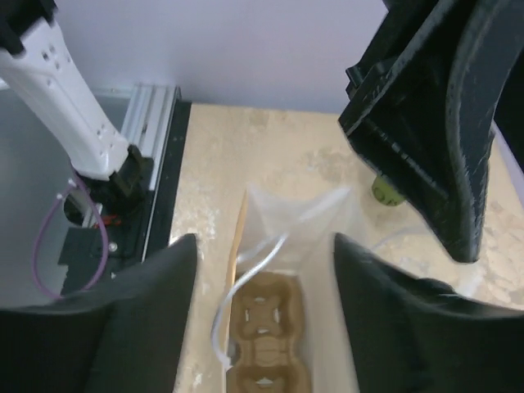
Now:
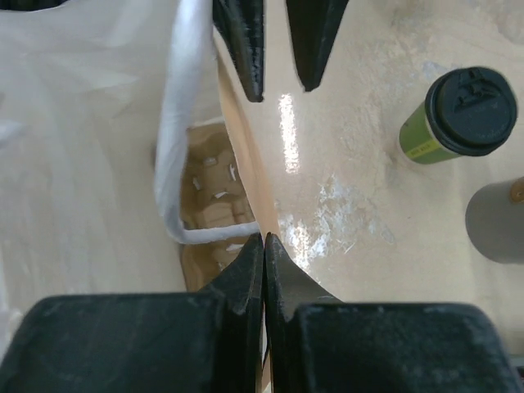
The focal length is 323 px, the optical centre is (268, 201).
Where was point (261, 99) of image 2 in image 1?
moved
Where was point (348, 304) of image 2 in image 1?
on the gripper
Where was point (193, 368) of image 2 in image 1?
on the gripper
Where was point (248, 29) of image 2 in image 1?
moved
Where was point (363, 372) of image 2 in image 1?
on the gripper
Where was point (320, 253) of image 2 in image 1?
out of view
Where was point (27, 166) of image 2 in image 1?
hidden
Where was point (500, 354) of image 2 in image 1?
on the gripper
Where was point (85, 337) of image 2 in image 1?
on the gripper
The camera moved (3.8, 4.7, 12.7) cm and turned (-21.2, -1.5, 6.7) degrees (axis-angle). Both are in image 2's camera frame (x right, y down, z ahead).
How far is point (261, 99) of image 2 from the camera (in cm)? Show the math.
Same point in image 1: it moved, so can't triangulate
Estimated depth ≈ 13.9 cm
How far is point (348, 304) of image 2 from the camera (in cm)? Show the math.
Same point in image 1: it moves with the camera, so can't triangulate
Estimated depth ≈ 3.4 cm
